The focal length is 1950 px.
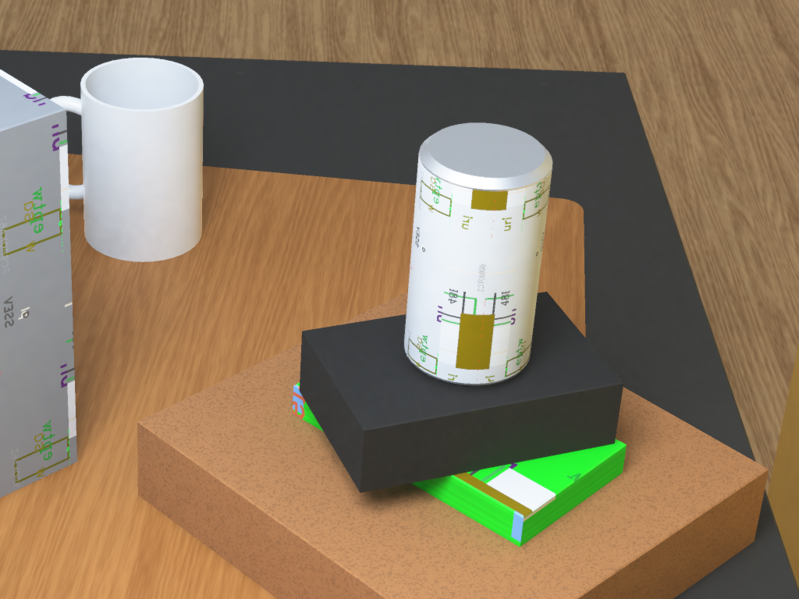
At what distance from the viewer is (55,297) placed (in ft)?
3.405

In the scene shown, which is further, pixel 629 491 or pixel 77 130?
pixel 77 130

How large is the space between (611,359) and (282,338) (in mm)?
208

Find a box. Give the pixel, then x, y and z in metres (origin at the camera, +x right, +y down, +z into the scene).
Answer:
(449, 422), at (0.025, 0.062, 0.979)

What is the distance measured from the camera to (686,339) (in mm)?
1258

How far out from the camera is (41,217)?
3.302 ft

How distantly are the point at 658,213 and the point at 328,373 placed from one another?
1.525 ft

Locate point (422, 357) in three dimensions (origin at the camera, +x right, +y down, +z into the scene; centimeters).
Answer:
(1.2, 3.0, 99.5)

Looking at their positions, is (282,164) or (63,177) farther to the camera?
(282,164)

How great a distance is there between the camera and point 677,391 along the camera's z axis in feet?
3.960

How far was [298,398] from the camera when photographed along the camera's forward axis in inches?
41.79

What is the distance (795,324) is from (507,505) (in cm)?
153.5

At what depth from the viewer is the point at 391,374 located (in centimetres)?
100.2

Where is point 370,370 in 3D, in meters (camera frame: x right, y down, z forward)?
(-0.015, 0.036, 1.005)

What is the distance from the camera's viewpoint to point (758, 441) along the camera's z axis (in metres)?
2.230

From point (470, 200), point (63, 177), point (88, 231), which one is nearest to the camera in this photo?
point (470, 200)

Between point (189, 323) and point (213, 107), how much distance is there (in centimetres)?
30.6

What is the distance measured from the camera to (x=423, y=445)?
98.1 centimetres
